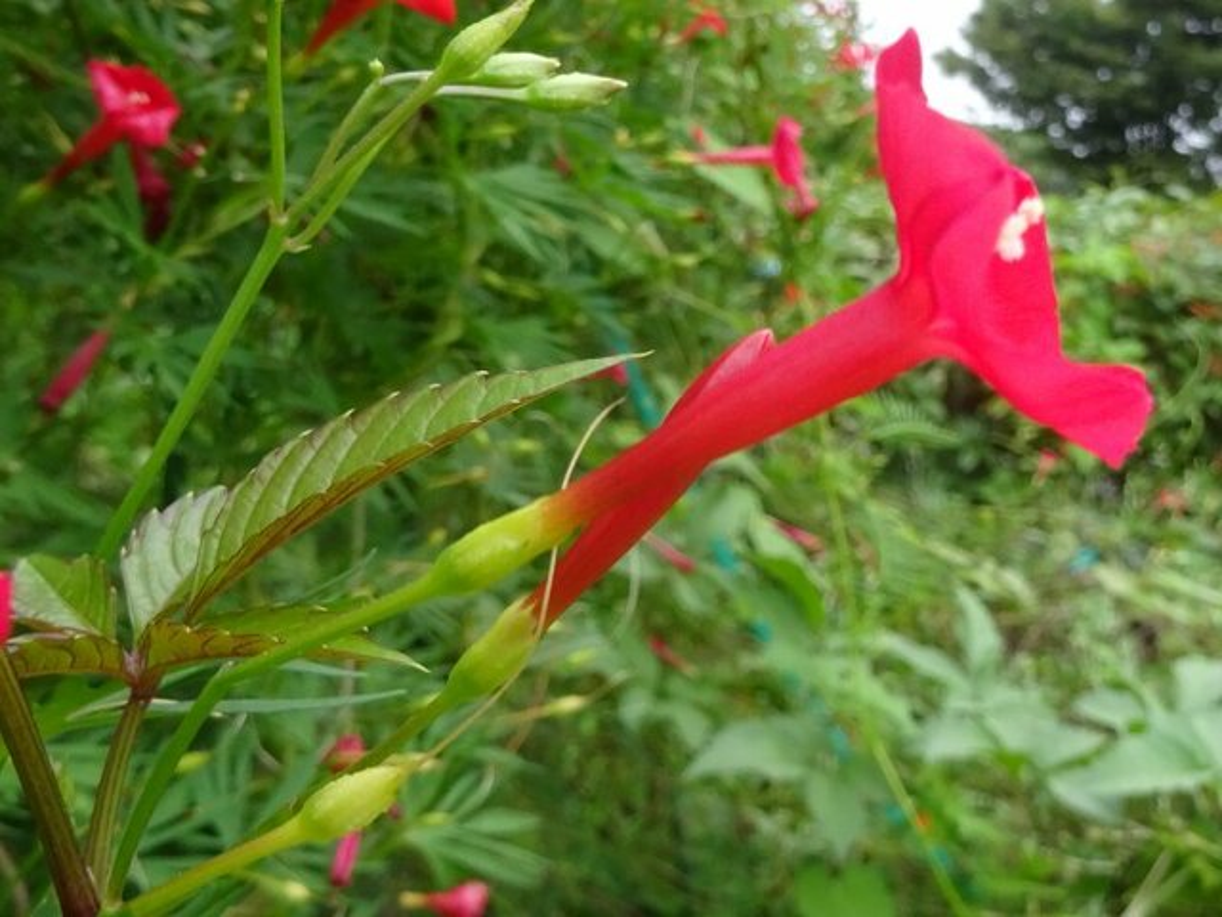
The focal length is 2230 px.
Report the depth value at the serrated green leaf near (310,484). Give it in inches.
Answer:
5.1 in
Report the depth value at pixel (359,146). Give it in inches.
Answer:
5.5 in
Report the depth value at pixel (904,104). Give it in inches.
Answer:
5.5 in
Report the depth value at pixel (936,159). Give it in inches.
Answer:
5.5 in
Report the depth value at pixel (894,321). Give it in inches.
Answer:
5.8 in
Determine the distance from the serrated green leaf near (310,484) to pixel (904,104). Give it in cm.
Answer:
4.4 cm
